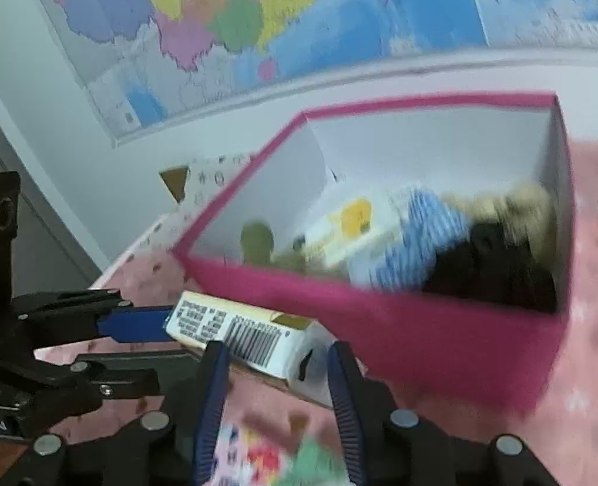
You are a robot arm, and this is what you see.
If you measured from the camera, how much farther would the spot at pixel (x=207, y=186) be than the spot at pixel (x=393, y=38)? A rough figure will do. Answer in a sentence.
Seen from the camera, the spot at pixel (x=207, y=186) lies further off than the spot at pixel (x=393, y=38) by about 26 cm.
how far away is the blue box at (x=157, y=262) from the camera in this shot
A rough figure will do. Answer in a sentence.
This image doesn't seem to have a blue box in it.
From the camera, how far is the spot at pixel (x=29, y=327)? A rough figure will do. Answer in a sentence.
The distance between the camera and the spot at pixel (x=29, y=327) comes out to 15 cm.
